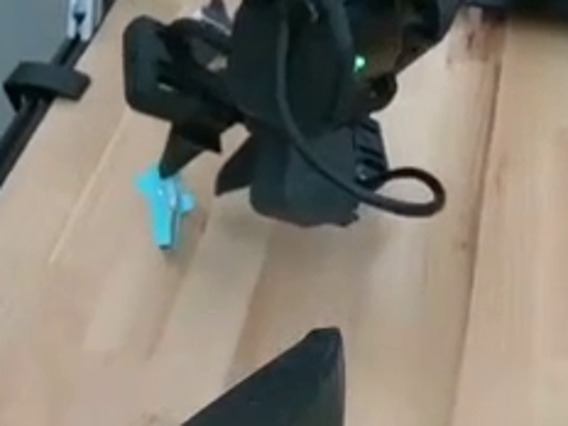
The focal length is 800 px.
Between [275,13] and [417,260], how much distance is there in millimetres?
230

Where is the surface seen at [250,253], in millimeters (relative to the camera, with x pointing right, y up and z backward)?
(-19, -27, -544)

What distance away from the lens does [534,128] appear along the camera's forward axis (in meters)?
0.595

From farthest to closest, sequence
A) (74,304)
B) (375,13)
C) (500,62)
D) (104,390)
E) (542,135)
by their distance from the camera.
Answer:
(500,62), (542,135), (74,304), (104,390), (375,13)

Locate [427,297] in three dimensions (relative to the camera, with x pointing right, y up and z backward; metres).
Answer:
(0.094, -0.055, -0.509)

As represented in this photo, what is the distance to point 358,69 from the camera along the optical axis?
1.200 feet

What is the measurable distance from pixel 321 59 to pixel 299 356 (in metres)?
0.272

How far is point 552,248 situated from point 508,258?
0.108ft

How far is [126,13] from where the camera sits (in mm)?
711

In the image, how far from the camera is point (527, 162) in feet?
1.882

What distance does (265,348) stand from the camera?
0.498 metres

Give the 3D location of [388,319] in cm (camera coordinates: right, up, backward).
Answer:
(6.8, -6.8, -50.2)

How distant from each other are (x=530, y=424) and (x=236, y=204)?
25.1 cm

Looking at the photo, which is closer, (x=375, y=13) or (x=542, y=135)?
(x=375, y=13)

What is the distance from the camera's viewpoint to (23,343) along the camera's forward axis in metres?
0.517

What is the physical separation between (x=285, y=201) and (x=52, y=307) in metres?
0.189

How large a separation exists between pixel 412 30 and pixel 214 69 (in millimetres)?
116

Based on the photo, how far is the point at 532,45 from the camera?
2.143ft

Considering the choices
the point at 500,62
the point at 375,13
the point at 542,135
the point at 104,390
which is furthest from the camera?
the point at 500,62

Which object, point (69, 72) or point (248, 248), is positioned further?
point (69, 72)

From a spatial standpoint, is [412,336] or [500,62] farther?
[500,62]

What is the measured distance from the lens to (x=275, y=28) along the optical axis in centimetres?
35.6

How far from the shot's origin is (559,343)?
1.573 feet
